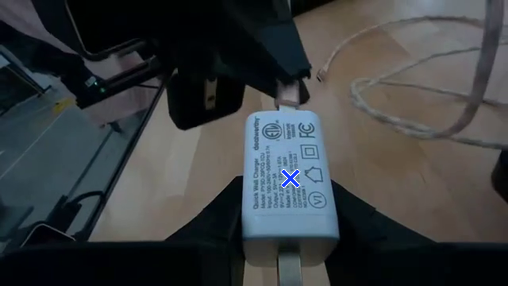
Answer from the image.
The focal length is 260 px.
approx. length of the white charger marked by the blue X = 4 cm
